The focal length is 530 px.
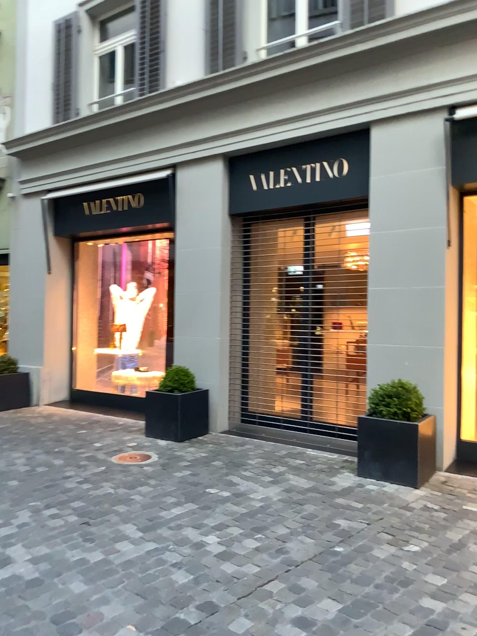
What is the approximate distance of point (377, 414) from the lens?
171 inches

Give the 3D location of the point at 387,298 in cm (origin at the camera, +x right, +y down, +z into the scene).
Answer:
(137, -12, 484)

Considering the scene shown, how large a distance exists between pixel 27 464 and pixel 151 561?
7.54 ft

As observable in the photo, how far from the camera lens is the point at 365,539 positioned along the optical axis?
312 cm

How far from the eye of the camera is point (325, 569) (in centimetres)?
276

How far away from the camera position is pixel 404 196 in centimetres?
477

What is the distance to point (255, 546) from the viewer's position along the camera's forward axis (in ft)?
9.90

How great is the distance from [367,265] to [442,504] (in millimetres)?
2205

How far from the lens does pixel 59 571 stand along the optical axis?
8.95ft

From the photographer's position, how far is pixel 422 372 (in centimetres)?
468

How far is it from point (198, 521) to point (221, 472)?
110 cm

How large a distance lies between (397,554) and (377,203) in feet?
10.2

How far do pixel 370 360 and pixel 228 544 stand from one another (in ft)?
8.13

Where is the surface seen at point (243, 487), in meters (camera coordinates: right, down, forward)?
(0.05, 1.36, 4.08)

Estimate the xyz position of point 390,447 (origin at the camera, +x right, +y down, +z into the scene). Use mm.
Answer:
(1221, 1090, 4234)

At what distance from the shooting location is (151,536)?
3154mm

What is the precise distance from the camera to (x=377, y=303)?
16.0 feet

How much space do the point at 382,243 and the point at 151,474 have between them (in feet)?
9.50
